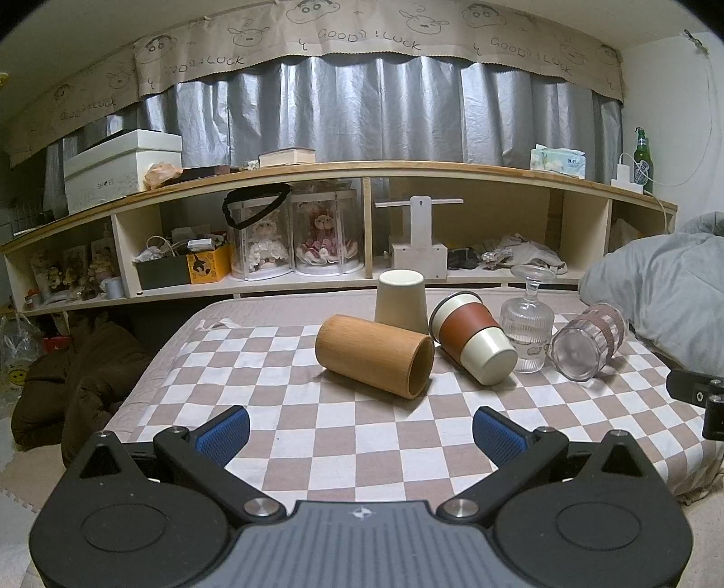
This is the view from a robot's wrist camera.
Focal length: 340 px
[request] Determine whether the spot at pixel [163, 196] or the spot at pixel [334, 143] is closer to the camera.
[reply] the spot at pixel [163, 196]
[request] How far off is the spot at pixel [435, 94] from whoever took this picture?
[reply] ~88 cm
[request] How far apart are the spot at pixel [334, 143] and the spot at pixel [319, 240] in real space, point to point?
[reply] ~36 cm
